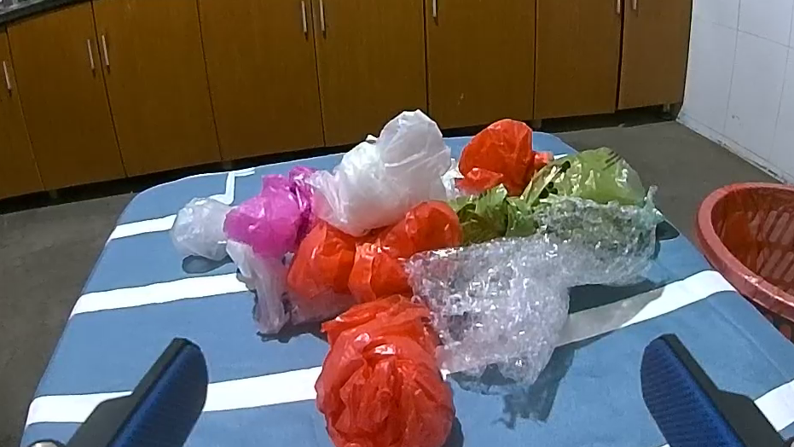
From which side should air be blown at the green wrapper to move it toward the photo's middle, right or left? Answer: right
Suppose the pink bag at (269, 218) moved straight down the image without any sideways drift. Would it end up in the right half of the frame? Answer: no
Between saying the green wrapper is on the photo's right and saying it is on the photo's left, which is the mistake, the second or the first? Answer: the second
